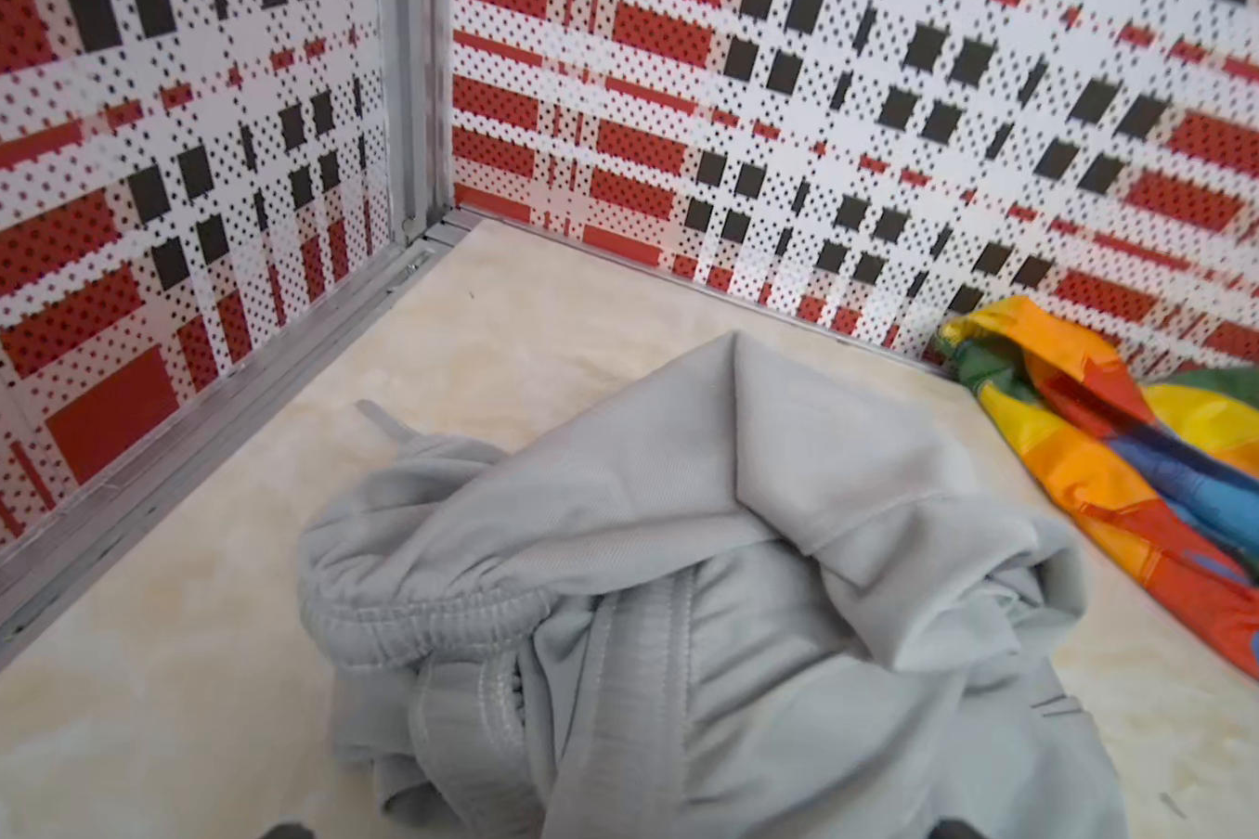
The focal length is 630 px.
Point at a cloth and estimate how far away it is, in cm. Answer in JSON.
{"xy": [694, 635], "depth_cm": 18.7}
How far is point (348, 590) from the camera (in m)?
0.17
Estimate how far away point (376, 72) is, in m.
0.45
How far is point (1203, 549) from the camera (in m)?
0.35
